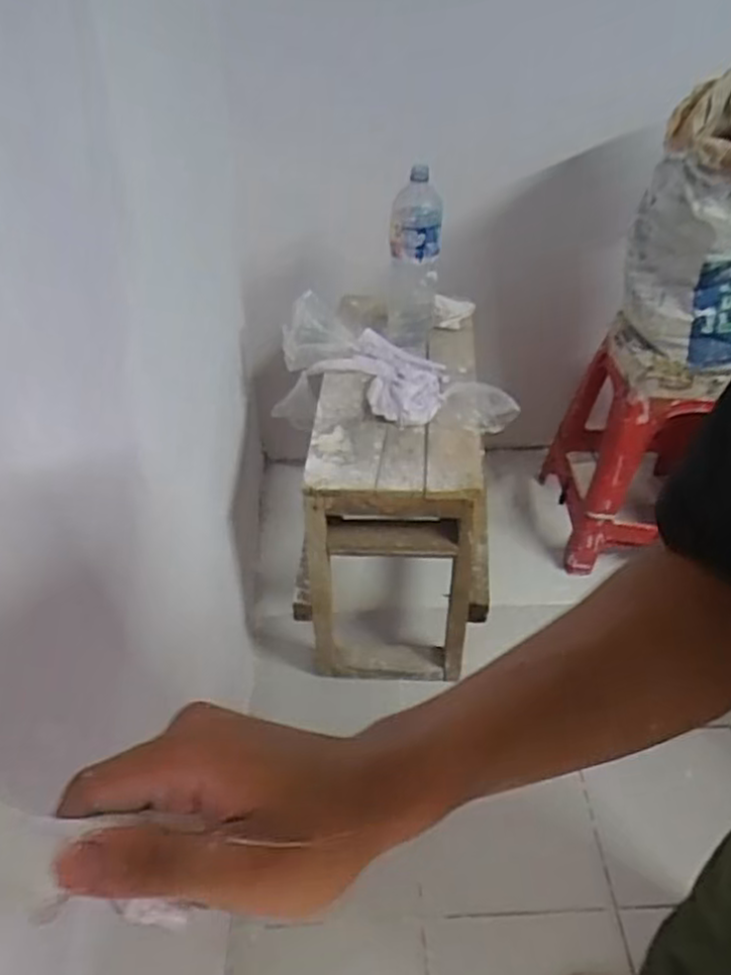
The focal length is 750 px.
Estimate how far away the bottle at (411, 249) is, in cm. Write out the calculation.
Edges: (420, 165), (413, 352)
Real size ≈ 33.0 cm
Apparent size = √((420 − 413)² + (352 − 165)²) = 187 px
Distance from the camera = focal length × real size / apparent size = 750 × 33.0 / 187 = 132.4 cm
